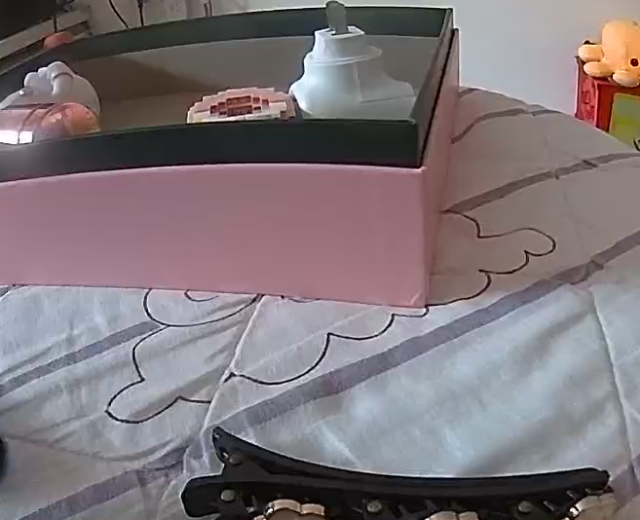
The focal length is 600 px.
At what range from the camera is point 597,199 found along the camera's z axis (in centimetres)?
23.7

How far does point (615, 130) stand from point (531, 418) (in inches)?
42.42

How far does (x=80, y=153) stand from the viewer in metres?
0.186

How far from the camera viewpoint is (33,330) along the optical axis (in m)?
0.193

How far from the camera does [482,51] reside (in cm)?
122.5

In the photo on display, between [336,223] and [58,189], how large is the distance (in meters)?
0.096

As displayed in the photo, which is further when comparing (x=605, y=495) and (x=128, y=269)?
(x=128, y=269)

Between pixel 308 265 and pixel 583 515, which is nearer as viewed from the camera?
pixel 583 515

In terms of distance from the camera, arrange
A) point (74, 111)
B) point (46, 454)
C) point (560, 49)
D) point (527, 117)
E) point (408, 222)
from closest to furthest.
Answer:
point (46, 454)
point (408, 222)
point (74, 111)
point (527, 117)
point (560, 49)

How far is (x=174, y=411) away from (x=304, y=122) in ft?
0.285

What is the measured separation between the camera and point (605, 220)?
0.728ft

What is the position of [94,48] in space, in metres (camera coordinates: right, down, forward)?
(-0.159, -0.166, 0.408)

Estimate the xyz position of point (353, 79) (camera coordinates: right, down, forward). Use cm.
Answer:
(1.6, -8.6, 27.6)

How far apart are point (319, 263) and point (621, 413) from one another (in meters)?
0.098

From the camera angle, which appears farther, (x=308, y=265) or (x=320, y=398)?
(x=308, y=265)

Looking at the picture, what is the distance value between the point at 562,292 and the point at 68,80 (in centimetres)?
30.1

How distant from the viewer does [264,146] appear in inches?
6.75

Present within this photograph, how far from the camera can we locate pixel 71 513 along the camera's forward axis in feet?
0.411

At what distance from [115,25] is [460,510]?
1475 mm

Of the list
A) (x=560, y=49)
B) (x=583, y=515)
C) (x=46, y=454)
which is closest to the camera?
(x=583, y=515)

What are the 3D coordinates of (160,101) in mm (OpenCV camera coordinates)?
(-107, -115, 402)

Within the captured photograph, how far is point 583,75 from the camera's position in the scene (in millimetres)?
1087

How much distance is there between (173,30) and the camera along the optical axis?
39.2cm
